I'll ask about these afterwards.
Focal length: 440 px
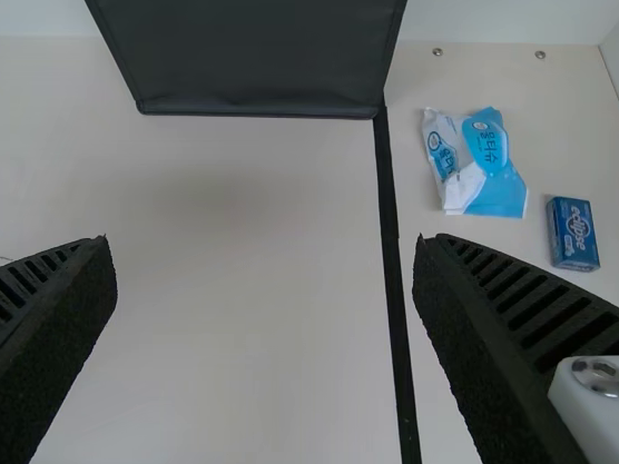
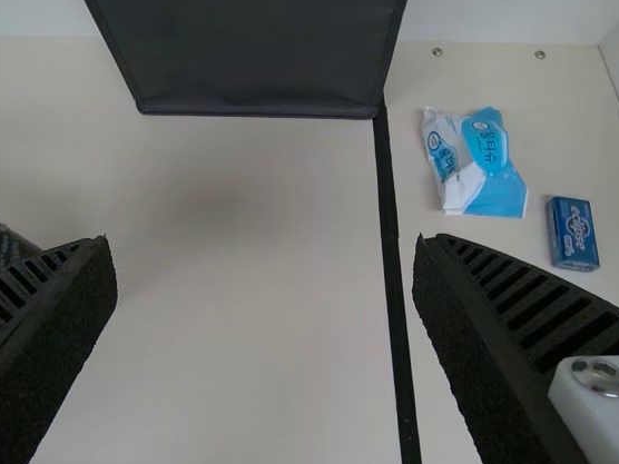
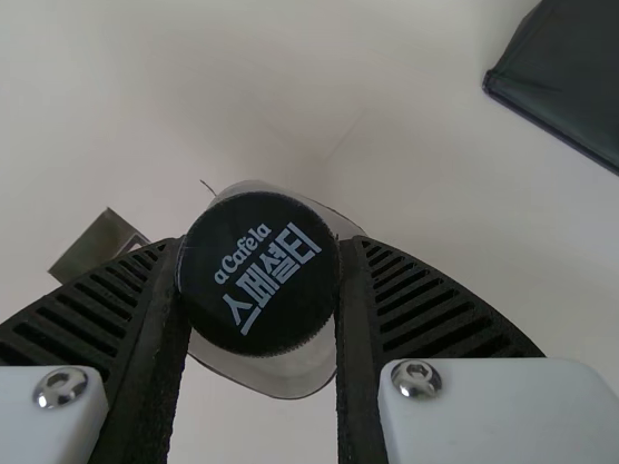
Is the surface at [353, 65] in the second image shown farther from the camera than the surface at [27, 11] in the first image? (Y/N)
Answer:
N.
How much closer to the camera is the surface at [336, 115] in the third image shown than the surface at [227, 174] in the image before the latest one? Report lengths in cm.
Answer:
16.6 cm.
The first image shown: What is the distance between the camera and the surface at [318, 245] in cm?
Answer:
Approx. 46.5 cm.
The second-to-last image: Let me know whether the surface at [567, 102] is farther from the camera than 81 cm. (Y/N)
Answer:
N.
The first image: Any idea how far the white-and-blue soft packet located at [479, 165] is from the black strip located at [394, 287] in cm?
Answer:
Approx. 15.0 cm.
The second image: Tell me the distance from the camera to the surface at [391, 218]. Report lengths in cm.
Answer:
Approx. 48.2 cm.
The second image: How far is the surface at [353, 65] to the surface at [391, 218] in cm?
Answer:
Approx. 16.9 cm.
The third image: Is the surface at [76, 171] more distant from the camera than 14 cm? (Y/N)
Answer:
Y.
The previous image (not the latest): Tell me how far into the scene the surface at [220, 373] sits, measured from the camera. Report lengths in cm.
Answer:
Approx. 40.8 cm.
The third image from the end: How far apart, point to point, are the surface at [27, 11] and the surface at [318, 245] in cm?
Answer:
Approx. 47.8 cm.
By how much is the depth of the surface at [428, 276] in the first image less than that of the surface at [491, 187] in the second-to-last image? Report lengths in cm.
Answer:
34.5 cm.
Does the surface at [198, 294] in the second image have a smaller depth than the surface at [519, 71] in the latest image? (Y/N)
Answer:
N.
